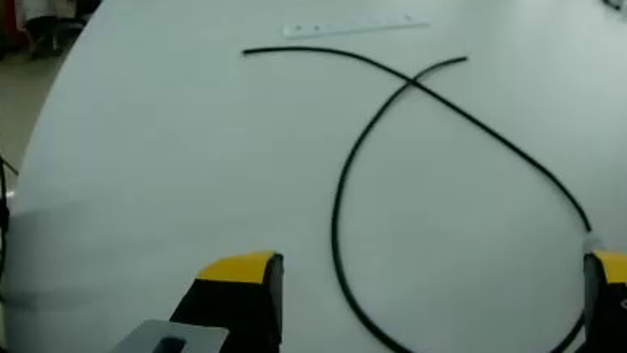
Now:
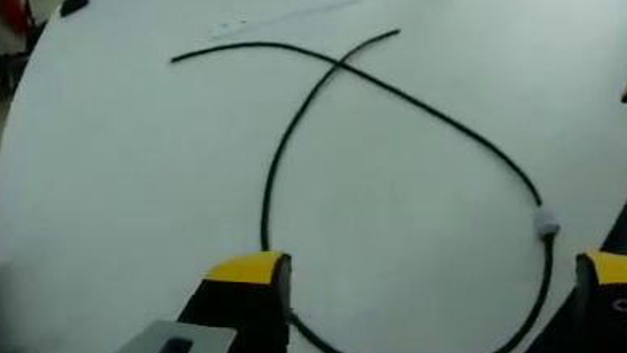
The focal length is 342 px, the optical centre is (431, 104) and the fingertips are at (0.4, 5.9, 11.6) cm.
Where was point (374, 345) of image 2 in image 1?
[424, 337]
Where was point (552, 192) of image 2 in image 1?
[600, 221]
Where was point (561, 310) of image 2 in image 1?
[588, 321]
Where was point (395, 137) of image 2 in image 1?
[463, 156]
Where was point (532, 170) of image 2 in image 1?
[584, 199]
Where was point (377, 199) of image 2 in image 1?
[444, 208]
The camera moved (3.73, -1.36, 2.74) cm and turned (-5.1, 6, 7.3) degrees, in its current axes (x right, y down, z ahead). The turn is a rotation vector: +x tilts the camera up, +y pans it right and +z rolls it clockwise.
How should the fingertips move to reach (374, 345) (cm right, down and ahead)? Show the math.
Same point in image 1: (424, 337)
Lens distortion: too large to triangulate
Depth ≈ 19.6 cm
Right of the camera ≈ -4.0 cm
Down from the camera ≈ 17.2 cm
Offset = (right, down, depth) − fingertips = (-4.0, 17.2, 19.6) − (0.4, 5.9, 11.6) = (-4.4, 11.3, 8.0) cm
Is that point where the fingertips would close? no
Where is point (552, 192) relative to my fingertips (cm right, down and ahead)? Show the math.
Same point in image 1: (600, 221)
Lens distortion: too large to triangulate
Depth ≈ 33.5 cm
Right of the camera ≈ 12.7 cm
Down from the camera ≈ 9.3 cm
Offset = (right, down, depth) − fingertips = (12.7, 9.3, 33.5) − (0.4, 5.9, 11.6) = (12.3, 3.4, 21.9) cm
Is that point where the fingertips would close? no
